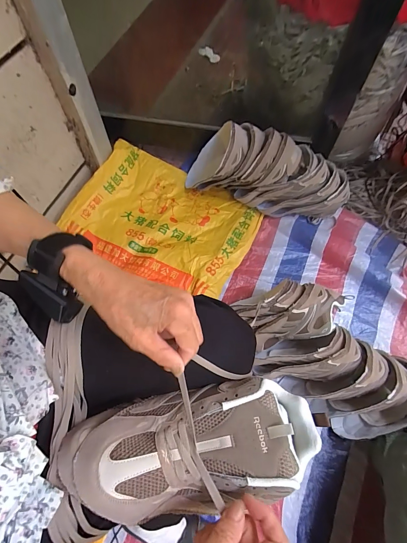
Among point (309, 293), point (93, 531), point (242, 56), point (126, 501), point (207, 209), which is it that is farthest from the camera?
point (242, 56)

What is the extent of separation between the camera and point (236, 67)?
128.6cm

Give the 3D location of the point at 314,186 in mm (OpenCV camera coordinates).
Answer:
(311, -226, 850)

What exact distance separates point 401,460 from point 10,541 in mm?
633

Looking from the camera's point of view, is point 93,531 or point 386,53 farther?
point 386,53

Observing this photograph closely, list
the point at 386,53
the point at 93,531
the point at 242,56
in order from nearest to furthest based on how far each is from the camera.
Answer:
the point at 93,531 → the point at 386,53 → the point at 242,56

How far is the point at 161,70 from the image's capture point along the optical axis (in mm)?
1272

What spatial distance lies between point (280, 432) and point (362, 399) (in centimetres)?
50.0

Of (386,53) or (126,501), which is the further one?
(386,53)

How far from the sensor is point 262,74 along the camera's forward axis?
0.879 meters

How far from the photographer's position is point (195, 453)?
0.264m

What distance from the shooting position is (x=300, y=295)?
2.089ft

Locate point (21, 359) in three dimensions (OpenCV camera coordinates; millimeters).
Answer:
(-198, 98, 288)

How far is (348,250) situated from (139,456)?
0.810 metres

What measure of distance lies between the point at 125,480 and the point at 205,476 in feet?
0.254

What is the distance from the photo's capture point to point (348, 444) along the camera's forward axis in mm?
653

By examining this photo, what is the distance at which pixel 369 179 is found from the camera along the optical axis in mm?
969

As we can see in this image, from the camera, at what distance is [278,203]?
912mm

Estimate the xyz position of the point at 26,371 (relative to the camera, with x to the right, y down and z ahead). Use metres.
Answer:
(-0.190, 0.109, 0.283)

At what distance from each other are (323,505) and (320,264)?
63.3 centimetres

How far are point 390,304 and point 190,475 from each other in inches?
30.86

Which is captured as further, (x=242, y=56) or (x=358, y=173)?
(x=242, y=56)

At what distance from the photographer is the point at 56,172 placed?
82.1cm
